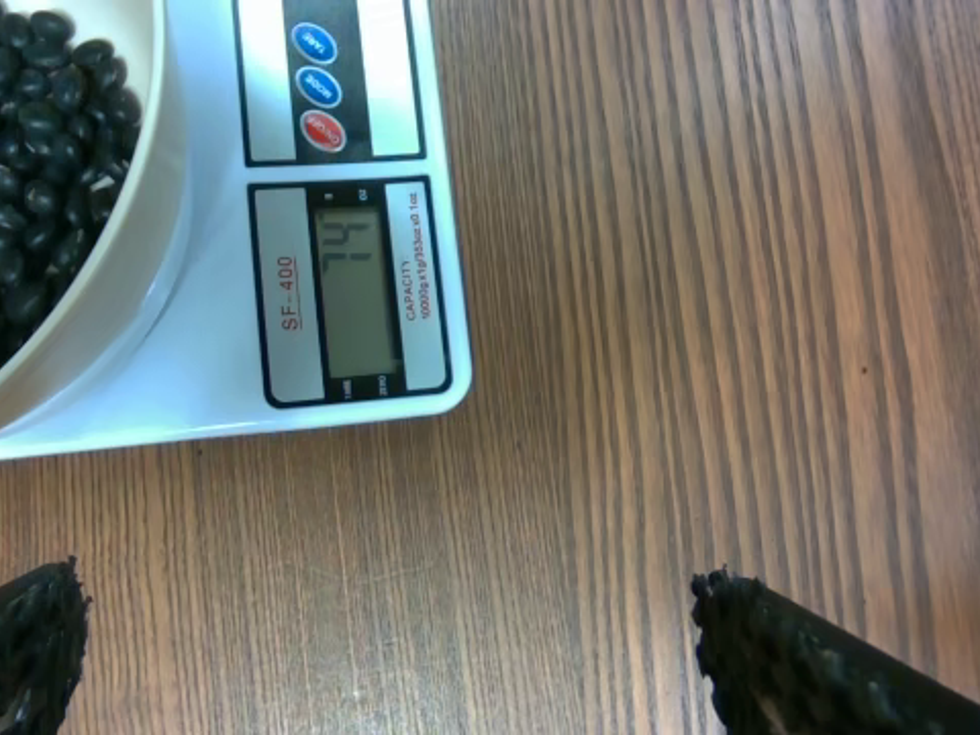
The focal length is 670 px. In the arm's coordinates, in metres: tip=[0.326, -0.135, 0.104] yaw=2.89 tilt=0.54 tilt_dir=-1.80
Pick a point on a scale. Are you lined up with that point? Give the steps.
Scale: pixel (305, 335)
Where the gripper would land: (411, 503)
Offset right in the picture ≈ -0.032 m
Offset up in the picture ≈ 0.052 m
Picture right, in the arm's axes = (cos(yaw), sin(yaw)) = (cos(2.89), sin(2.89)) = (-0.969, 0.249)
Picture up, in the arm's axes = (-sin(yaw), cos(yaw)) = (-0.249, -0.969)
Move = offset right × picture right + offset up × picture up = -0.032 × (-0.969, 0.249) + 0.052 × (-0.249, -0.969) = (0.018, -0.058) m
Goal = tip + move = (0.326, -0.135) + (0.018, -0.058) = (0.344, -0.193) m
Length of the move = √(0.018² + (-0.058)²) = 0.061 m
Lined up (within 0.02 m)? 0.061 ≥ 0.02, so no
